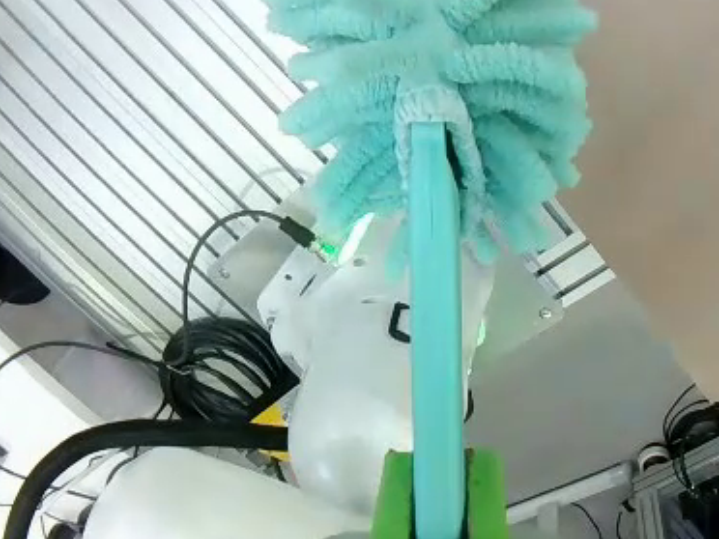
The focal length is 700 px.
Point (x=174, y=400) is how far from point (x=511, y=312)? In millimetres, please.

374

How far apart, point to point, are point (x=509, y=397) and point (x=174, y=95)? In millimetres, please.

1336

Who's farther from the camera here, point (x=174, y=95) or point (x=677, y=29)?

point (x=174, y=95)

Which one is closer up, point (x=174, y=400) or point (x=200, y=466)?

point (x=200, y=466)

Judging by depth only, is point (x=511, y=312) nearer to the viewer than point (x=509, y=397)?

Yep.

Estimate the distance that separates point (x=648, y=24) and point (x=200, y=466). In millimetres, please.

321

